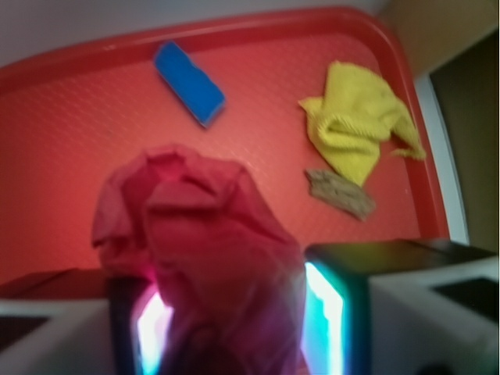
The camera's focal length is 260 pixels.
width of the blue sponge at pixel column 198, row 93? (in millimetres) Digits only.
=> 28
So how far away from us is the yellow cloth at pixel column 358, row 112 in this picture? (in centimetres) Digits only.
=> 19.8
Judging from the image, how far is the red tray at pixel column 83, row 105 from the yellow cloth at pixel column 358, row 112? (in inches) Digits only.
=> 8.9
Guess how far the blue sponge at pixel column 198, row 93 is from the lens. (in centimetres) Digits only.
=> 20.4
